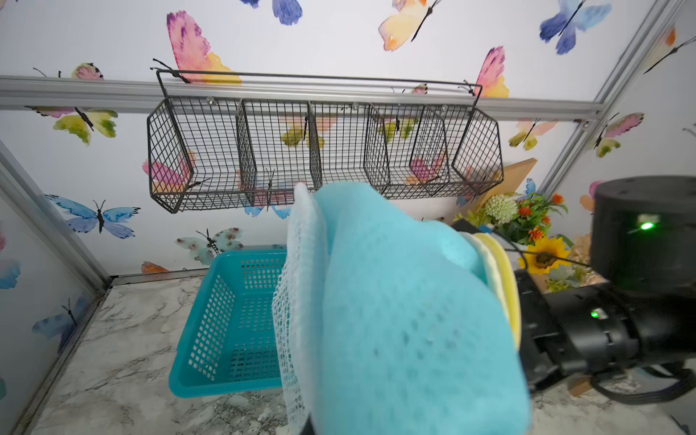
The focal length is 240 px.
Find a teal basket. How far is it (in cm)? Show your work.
Location: (226, 360)
Endpoints: (224, 393), (230, 251)
Span in the image = sqrt((230 - 224)**2 + (393 - 251)**2) = 142 px
True span ~ 25.2 cm
Depth = focal length * true span / span in the image = 240 * 25.2 / 142 = 42.6 cm
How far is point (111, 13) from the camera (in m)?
0.33
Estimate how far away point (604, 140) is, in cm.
59.1
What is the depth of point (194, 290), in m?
0.57
